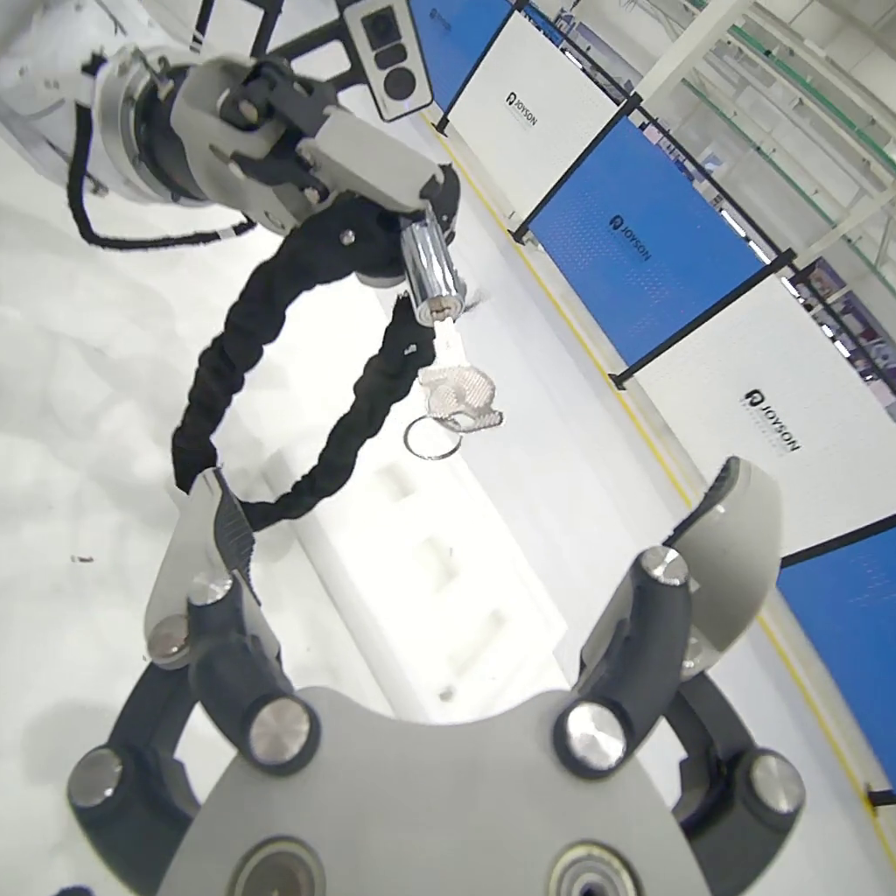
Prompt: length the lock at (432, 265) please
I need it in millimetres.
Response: approx. 41 mm

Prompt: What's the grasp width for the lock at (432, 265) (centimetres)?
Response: approx. 1.8 cm

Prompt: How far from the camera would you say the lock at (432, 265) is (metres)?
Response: approx. 0.155 m

